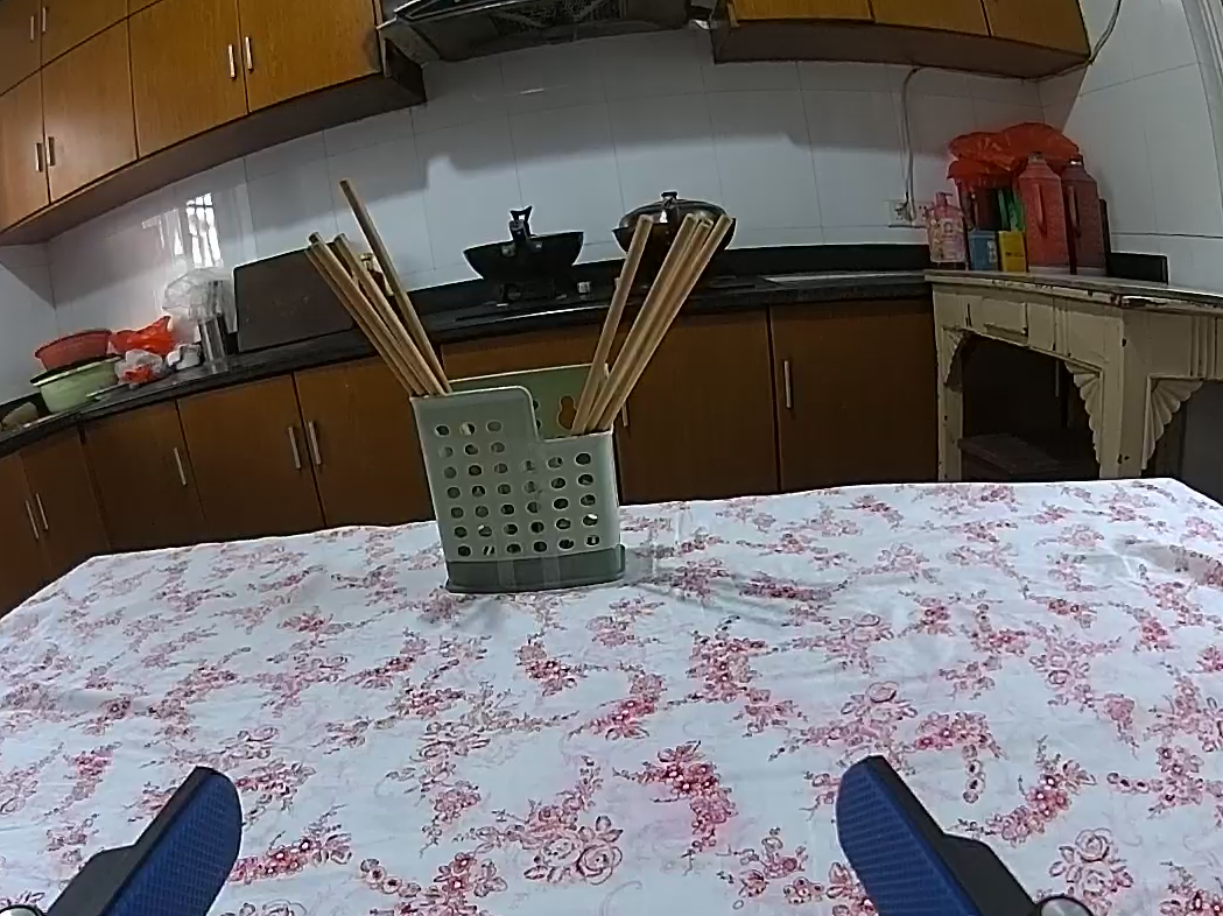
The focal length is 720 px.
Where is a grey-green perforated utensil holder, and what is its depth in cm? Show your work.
Pixel: (526, 497)
Endpoints: (431, 495), (615, 469)
Size in the image = sqrt((615 - 431)^2 + (495 - 469)^2) = 186 px
Actual size ≈ 12.8 cm
Distance = focal length * actual size / size in the image = 720 * 12.8 / 186 = 49.5 cm
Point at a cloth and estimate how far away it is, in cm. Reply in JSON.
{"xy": [539, 913], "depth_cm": 24.4}
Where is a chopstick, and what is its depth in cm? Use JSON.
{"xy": [428, 365], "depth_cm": 45.5}
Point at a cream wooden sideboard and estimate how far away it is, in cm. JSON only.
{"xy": [1140, 350], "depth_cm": 68.8}
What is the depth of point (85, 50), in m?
1.531
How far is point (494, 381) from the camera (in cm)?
50.5
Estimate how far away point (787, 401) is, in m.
1.576
